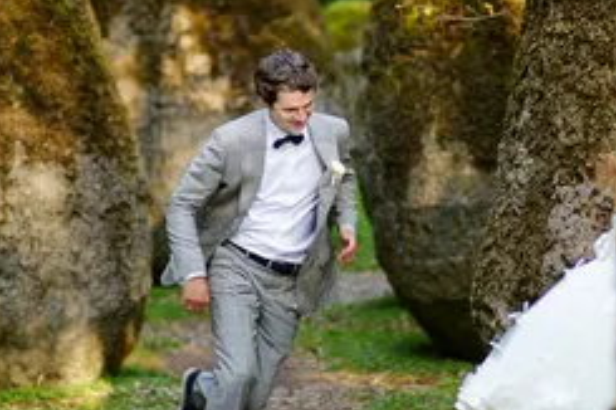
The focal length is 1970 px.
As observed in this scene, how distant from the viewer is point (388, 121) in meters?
17.4

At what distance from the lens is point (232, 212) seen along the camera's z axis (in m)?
10.5

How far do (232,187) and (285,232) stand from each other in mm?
379

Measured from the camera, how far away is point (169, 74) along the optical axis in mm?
22171

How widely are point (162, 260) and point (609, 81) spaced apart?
11.9m

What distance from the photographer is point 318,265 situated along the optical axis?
10.6 m

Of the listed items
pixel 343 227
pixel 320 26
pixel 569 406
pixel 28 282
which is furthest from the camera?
pixel 320 26

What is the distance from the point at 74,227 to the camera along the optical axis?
14995 mm

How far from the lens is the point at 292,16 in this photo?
2230cm

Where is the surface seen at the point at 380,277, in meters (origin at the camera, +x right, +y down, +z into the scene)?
(0.91, 0.91, 24.80)

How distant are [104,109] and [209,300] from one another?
5.27m

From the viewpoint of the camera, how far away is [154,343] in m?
18.2

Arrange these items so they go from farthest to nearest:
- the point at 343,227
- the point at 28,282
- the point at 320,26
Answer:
the point at 320,26, the point at 28,282, the point at 343,227

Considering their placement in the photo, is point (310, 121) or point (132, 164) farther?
point (132, 164)

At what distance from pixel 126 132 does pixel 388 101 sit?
110 inches

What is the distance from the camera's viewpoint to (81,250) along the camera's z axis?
15105 mm

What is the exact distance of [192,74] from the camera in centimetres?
2216

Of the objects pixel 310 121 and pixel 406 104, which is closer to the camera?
pixel 310 121

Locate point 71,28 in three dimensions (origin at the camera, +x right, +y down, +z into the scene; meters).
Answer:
(-1.84, -1.37, 15.23)

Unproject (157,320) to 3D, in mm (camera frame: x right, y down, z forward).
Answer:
(-1556, 1192, 20343)

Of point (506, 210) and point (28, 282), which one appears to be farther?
point (28, 282)

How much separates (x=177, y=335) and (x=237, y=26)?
4.43 m

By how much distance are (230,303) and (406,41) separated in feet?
23.6
